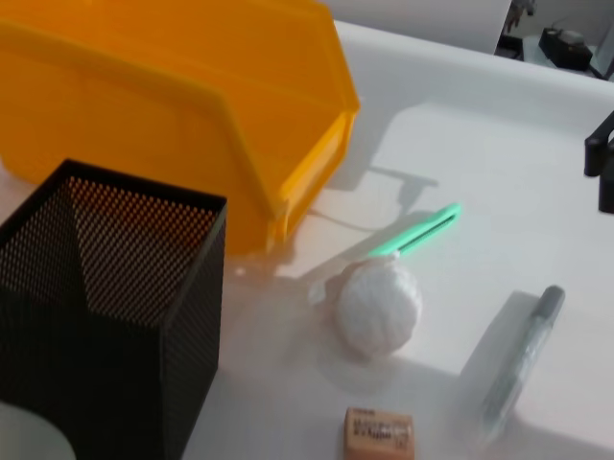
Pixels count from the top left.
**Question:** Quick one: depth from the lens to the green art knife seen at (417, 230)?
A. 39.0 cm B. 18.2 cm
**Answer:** A. 39.0 cm

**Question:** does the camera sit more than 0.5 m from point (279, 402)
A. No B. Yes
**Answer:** A. No

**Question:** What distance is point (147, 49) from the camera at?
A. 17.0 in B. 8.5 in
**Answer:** A. 17.0 in

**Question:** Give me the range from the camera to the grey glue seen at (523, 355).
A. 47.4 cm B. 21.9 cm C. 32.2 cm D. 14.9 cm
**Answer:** C. 32.2 cm

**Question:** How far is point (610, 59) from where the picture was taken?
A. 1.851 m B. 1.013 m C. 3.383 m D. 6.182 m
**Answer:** A. 1.851 m

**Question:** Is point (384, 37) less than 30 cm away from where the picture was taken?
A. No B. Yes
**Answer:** A. No

